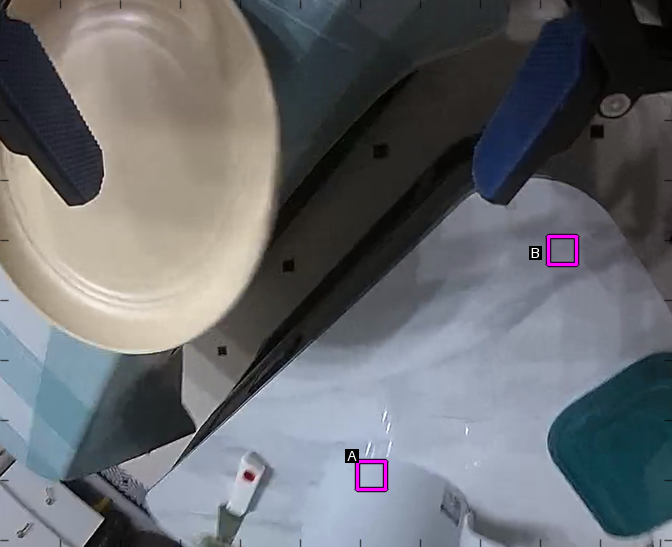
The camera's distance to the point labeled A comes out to 33.1 centimeters.
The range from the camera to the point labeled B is 24.5 centimeters.
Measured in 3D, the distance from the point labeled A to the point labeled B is 22.4 centimeters.
